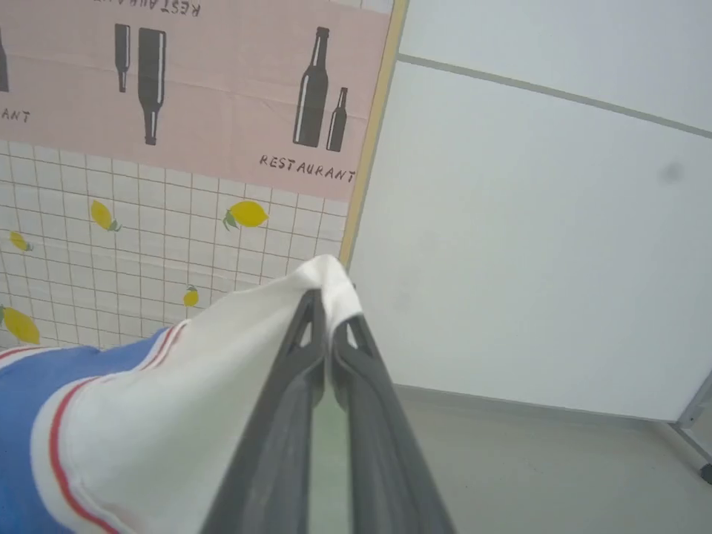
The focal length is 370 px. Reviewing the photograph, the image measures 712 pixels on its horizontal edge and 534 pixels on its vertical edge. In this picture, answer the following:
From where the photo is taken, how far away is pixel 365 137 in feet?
1.906

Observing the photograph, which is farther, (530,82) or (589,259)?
(589,259)

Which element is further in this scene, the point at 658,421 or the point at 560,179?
the point at 658,421

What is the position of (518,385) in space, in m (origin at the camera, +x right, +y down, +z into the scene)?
(0.422, 0.312, 1.009)

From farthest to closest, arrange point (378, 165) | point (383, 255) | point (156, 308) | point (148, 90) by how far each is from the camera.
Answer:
1. point (383, 255)
2. point (378, 165)
3. point (156, 308)
4. point (148, 90)

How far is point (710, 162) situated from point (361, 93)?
2.555 ft

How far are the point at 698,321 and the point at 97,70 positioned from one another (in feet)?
4.563

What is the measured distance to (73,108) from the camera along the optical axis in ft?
1.719

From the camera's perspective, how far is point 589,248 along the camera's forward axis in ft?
2.851

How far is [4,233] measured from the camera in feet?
1.942

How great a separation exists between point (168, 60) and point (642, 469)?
1387 millimetres

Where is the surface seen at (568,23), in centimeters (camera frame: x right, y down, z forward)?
(38.8, -44.7, 69.5)

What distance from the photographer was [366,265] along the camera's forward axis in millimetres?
846

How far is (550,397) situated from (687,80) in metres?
0.778

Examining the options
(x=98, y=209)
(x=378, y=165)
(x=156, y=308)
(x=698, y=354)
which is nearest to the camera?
(x=98, y=209)

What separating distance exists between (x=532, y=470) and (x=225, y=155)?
0.961m

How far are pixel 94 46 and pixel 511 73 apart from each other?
2.366ft

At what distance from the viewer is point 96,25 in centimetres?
48.3

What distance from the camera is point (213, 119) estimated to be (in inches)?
21.63

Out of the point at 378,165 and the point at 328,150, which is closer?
the point at 328,150

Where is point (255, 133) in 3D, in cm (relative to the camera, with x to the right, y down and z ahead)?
(-16.0, -21.3, 56.3)

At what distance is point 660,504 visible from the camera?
0.885 metres

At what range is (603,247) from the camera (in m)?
0.870
